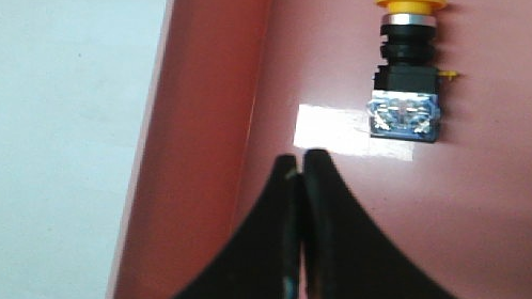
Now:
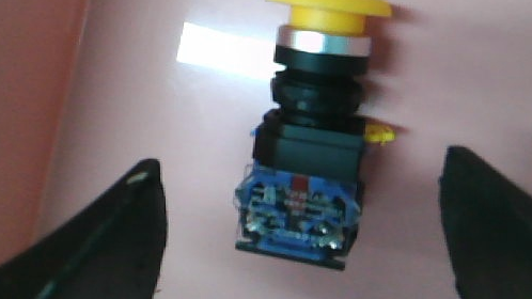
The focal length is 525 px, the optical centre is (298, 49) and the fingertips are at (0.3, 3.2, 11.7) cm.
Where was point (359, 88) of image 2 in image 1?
[432, 45]
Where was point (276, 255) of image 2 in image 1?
[394, 138]
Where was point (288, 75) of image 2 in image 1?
[390, 39]
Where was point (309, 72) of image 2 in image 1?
[402, 34]
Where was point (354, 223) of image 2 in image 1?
[436, 118]
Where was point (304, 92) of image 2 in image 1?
[401, 46]
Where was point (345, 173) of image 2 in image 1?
[429, 89]
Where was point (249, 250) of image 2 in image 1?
[378, 137]
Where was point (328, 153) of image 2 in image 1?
[418, 78]
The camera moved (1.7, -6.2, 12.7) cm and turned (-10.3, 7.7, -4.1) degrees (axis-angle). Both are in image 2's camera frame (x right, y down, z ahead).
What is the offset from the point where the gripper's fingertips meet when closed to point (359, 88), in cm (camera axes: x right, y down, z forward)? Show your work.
Same point in image 1: (432, 45)
Lens distortion: small
With the camera's turn undone = (432, 45) rotated by (10.3, -7.7, 4.1) degrees = (364, -42)
Parallax in y = -42 - 88 = -130 px
Pixels from centre = -42 - 49 = -91 px
Depth = (focal length × move down - pixels from centre × move ahead) / parallax = (525 × (-6.2) - (-91) × 12.7) / (-130) = (-3255 - (-1155.7)) / (-130) = -2099.3 / (-130) = 16.1 cm
Right of the camera = (x - centre x) × depth / focal length = (359 - 298) × 16.1 / 525 = 1.9 cm
Down from the camera = (y - centre y) × depth / focal length = (88 - 49) × 16.1 / 525 = 1.2 cm
Offset = (right, down, depth) - fingertips = (1.9, 1.2, 16.1) - (0.3, 3.2, 11.7) = (1.6, -2.0, 4.4) cm
If I closed now, would that point be between the fingertips? no
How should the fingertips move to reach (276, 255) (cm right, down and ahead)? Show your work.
Same point in image 1: (394, 138)
Lens distortion: small
With the camera's turn undone = (394, 138) rotated by (10.3, -7.7, 4.1) degrees = (318, 46)
Parallax in y = 46 - 255 = -209 px
Pixels from centre = 46 - 49 = -3 px
Depth = (focal length × move down - pixels from centre × move ahead) / parallax = (525 × (-6.2) - (-3) × 12.7) / (-209) = (-3255 - (-38.1)) / (-209) = -3216.9 / (-209) = 15.4 cm
Right of the camera = (x - centre x) × depth / focal length = (276 - 298) × 15.4 / 525 = -0.6 cm
Down from the camera = (y - centre y) × depth / focal length = (255 - 49) × 15.4 / 525 = 6.0 cm
Offset = (right, down, depth) - fingertips = (-0.6, 6.0, 15.4) - (0.3, 3.2, 11.7) = (-0.9, 2.8, 3.7) cm
If I closed now, would that point be between the fingertips? no
